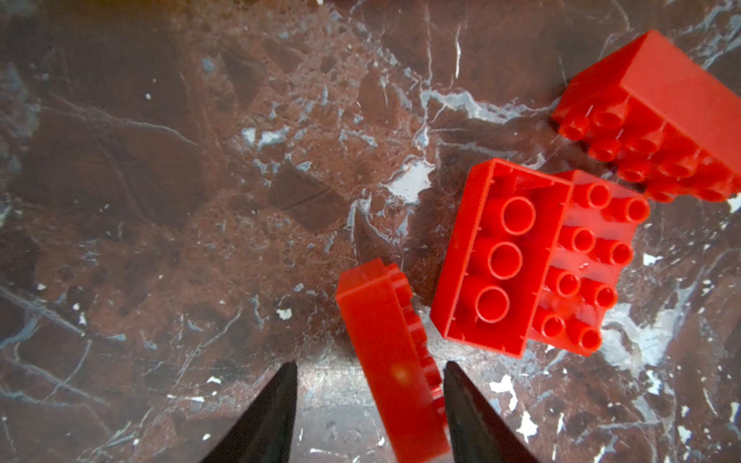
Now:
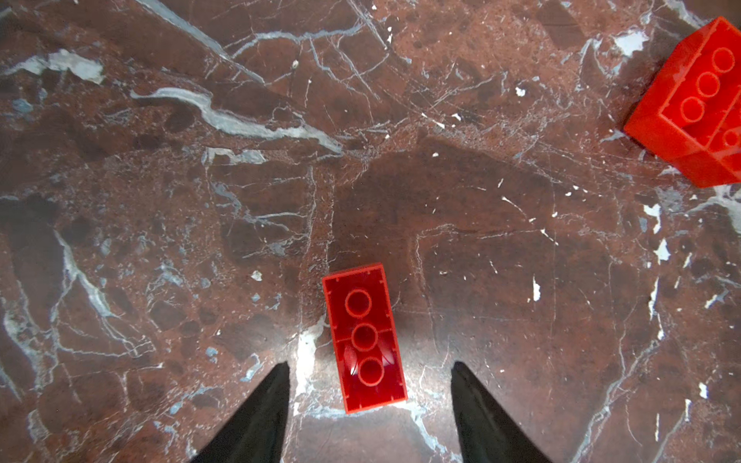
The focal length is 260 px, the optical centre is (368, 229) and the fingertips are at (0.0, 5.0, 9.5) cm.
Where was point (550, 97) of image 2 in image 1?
[326, 302]
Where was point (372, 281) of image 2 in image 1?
out of view
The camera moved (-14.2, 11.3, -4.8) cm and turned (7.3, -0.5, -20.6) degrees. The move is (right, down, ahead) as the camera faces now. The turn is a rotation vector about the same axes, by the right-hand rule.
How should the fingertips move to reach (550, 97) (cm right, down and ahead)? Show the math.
Match in image 1: (326, 302)
Lens distortion: small
Without the rotation = (326, 302) rotated by (-7.3, 0.5, 20.6) degrees = (297, 318)
Parallax in x = 297 - 550 = -253 px
Pixels from centre = 297 - 368 = -71 px
Depth = (focal length × move right - pixels from centre × move ahead) / parallax = (260 × (-14.2) - (-71) × (-4.8)) / (-253) = (-3692 - 340.8) / (-253) = -4032.8 / (-253) = 15.9 cm
Right of the camera ≈ 11.2 cm
Down from the camera ≈ -7.6 cm
From the fingertips = (right, down, depth) - fingertips = (11.2, -7.6, 15.9) - (0.0, 5.0, 9.5) = (11.2, -12.6, 6.4) cm
If I closed now, would that point be between the fingertips? no
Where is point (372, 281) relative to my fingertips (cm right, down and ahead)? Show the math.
Match in image 1: out of view, so can't triangulate
Depth ≈ 13.1 cm
Right of the camera ≈ 0.2 cm
Down from the camera ≈ 2.4 cm
From the fingertips = (right, down, depth) - fingertips = (0.2, 2.4, 13.1) - (0.0, 5.0, 9.5) = (0.2, -2.6, 3.6) cm
If I closed now, would that point be between the fingertips? no
